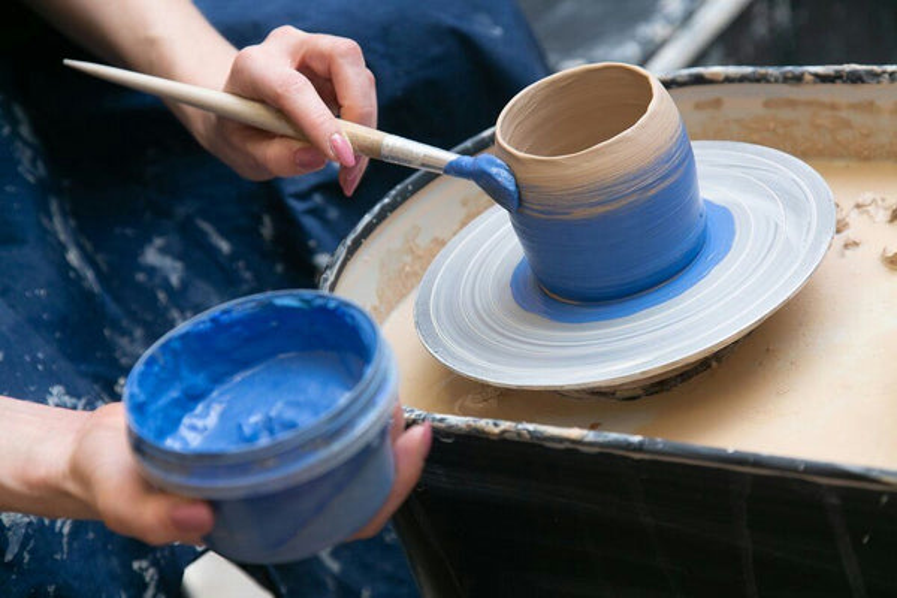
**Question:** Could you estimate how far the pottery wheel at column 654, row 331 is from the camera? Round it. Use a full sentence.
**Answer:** The range from the camera to the pottery wheel at column 654, row 331 is 76 cm.

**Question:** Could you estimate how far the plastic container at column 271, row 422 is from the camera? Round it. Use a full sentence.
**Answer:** The range from the camera to the plastic container at column 271, row 422 is 64 cm.

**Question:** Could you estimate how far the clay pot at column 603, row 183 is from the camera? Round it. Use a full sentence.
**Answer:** The range from the camera to the clay pot at column 603, row 183 is 74 cm.

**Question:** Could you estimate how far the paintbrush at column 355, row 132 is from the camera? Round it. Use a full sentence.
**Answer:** The range from the camera to the paintbrush at column 355, row 132 is 78 cm.

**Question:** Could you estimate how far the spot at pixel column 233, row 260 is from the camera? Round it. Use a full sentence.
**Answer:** The range from the camera to the spot at pixel column 233, row 260 is 103 cm.

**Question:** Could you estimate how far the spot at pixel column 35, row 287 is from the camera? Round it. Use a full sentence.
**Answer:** The range from the camera to the spot at pixel column 35, row 287 is 92 cm.

